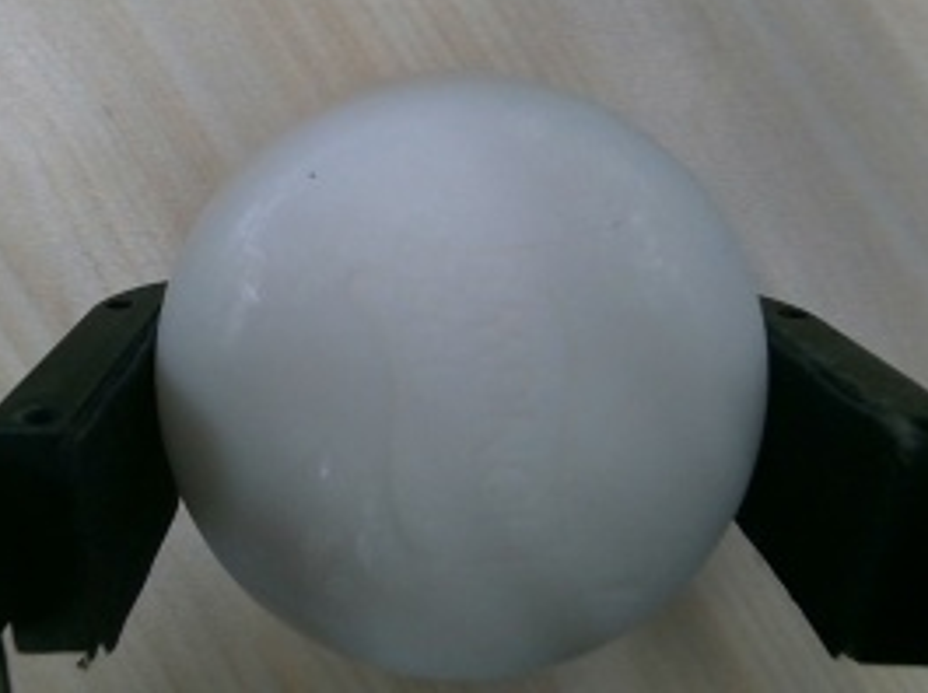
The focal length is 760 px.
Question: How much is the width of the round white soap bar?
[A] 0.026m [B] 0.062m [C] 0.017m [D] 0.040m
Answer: B

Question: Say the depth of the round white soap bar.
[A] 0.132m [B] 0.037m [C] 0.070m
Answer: C

